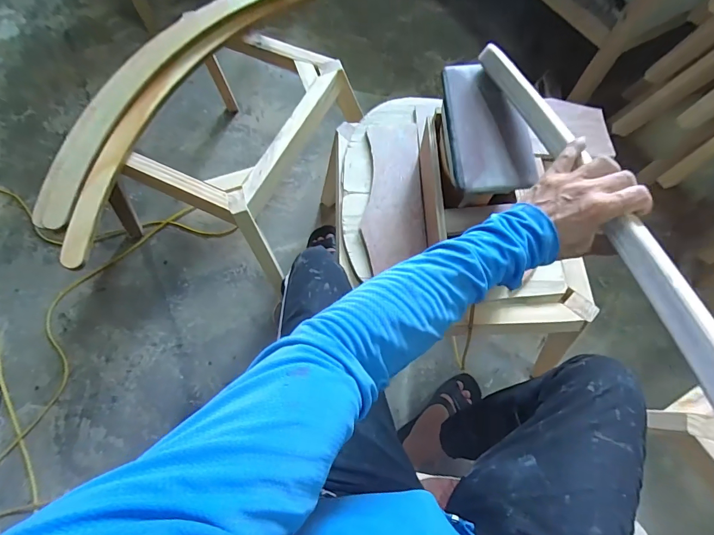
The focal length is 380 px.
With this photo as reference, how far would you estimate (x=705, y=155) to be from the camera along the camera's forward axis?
2.799 feet

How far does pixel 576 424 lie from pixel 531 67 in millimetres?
1288

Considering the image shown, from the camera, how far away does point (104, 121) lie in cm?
79.4

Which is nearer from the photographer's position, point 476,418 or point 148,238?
point 476,418

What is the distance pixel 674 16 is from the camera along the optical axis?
0.984 metres

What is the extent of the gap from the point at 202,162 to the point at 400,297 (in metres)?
1.180

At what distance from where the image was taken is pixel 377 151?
762 millimetres

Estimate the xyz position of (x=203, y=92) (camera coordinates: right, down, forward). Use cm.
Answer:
(-64.2, -73.3, 159.1)

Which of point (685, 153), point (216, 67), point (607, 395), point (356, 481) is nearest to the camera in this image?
point (356, 481)

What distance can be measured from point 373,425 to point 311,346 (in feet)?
0.890

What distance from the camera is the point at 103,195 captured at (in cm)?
76.8

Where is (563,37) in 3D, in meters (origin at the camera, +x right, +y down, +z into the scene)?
(0.659, -0.736, 1.216)

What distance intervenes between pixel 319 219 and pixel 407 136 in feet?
1.629

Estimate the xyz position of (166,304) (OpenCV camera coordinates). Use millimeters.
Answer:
(-545, 106, 1088)

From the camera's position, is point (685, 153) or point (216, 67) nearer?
point (685, 153)

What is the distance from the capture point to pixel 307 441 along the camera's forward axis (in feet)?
0.709

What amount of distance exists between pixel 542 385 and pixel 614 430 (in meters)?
0.122

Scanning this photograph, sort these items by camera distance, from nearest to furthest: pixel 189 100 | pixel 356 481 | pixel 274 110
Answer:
1. pixel 356 481
2. pixel 274 110
3. pixel 189 100

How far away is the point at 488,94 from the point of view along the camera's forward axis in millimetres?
566

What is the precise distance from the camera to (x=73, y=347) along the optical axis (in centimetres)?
105.1

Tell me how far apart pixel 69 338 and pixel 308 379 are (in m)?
1.126

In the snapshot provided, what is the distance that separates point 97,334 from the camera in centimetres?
103.8
